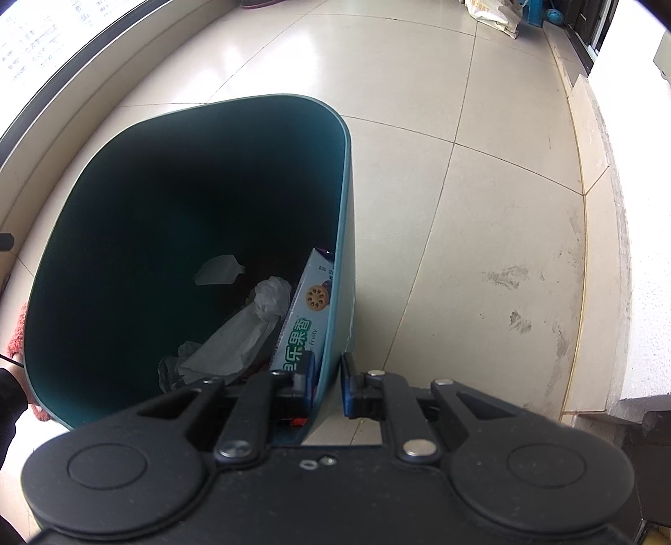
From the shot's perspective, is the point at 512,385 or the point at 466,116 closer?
the point at 512,385

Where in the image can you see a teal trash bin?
(346, 234)

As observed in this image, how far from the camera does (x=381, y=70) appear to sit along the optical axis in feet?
1.931

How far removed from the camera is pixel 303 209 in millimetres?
287

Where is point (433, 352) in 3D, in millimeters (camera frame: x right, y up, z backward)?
(123, -77, -386)

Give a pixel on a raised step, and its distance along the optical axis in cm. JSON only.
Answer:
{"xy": [595, 260], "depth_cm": 35.5}

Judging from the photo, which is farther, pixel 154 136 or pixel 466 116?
pixel 466 116

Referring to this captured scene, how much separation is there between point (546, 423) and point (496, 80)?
2.613 feet

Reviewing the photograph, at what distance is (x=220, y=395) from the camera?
88 millimetres

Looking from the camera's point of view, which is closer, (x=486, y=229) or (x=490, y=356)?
(x=490, y=356)

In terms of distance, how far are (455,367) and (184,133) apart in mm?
391

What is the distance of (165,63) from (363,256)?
3.567 feet

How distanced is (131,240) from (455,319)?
38.9 centimetres

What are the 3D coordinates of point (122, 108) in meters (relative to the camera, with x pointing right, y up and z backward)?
(-0.712, 0.611, -0.721)

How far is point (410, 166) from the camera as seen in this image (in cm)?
48.3

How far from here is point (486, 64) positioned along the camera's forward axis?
1.890 ft

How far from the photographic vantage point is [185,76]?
2.325 ft

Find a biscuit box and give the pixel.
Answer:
(306,310)

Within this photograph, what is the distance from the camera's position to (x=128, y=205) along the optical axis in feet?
0.738

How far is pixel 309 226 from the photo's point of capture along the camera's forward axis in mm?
309
